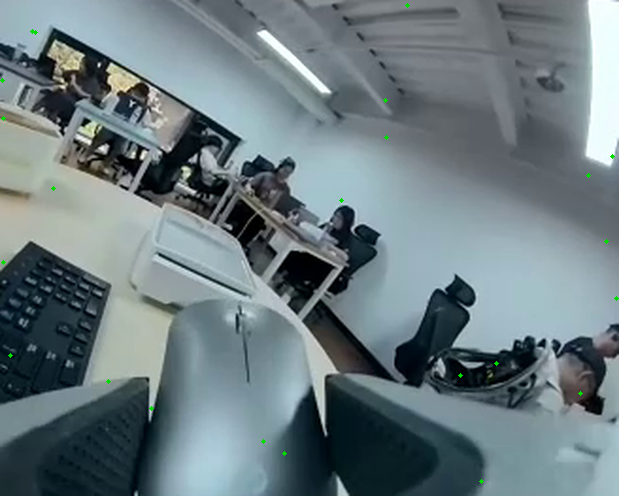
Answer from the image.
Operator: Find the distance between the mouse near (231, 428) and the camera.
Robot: 0.2 feet
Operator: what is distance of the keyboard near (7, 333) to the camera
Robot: 0.5 feet
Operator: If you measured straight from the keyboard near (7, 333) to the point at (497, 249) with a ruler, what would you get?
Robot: 10.3 feet
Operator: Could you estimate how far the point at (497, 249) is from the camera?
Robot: 8.4 feet
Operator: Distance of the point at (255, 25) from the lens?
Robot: 11.2 feet
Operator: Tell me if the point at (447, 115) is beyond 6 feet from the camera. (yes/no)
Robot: Yes
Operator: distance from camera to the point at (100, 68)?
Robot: 9.1 feet
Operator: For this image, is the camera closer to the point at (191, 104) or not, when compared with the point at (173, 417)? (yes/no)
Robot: No
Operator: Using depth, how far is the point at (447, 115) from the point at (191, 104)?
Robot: 11.6 feet
